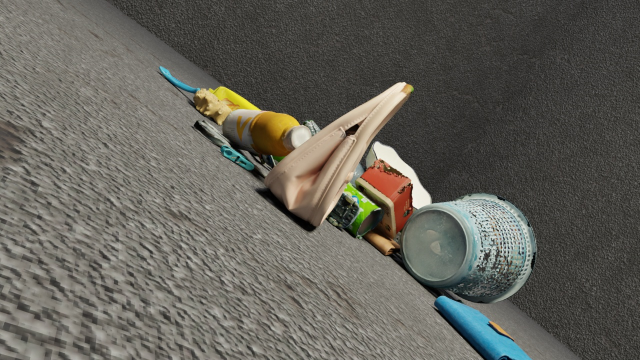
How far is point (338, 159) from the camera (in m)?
0.60
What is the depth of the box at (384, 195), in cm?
87.4
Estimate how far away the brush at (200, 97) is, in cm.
96.0
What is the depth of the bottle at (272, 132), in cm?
71.4
